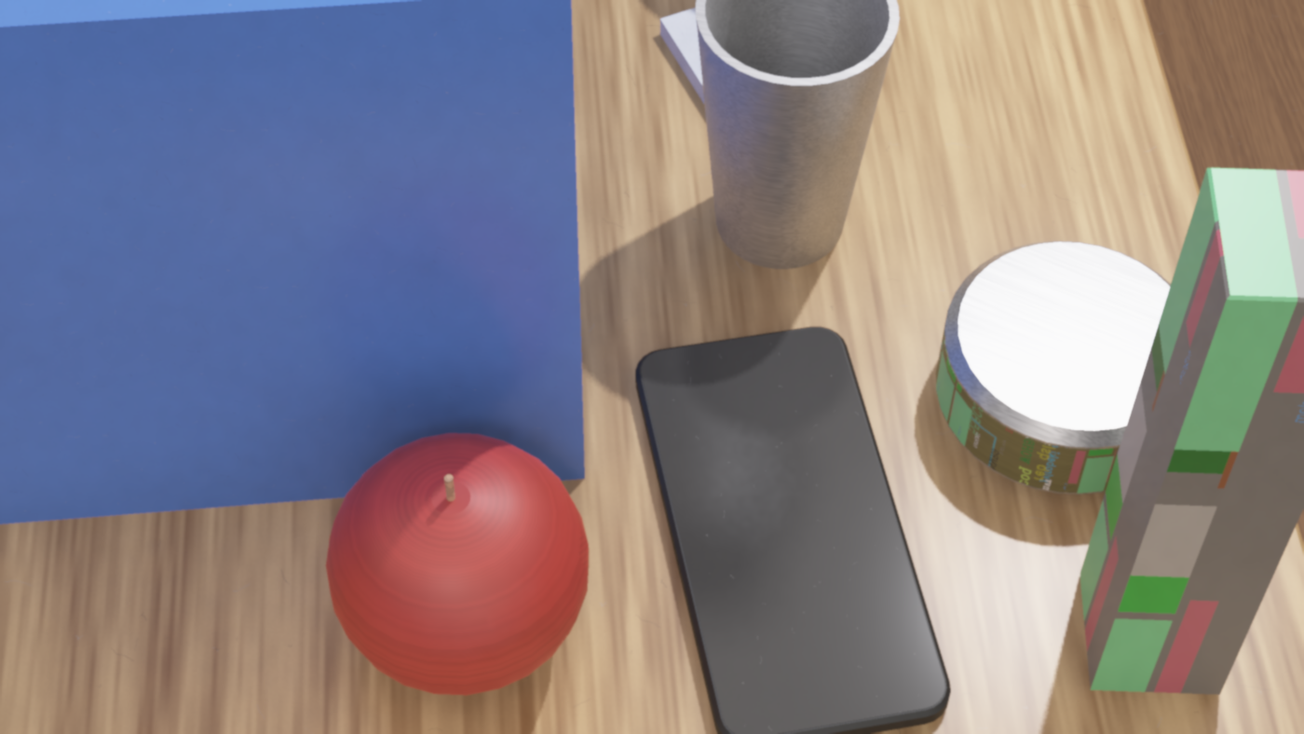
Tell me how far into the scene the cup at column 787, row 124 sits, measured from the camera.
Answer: About 0.714 m.
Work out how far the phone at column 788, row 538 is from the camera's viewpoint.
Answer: About 0.710 m.
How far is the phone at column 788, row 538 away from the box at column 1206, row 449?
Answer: About 0.167 m.
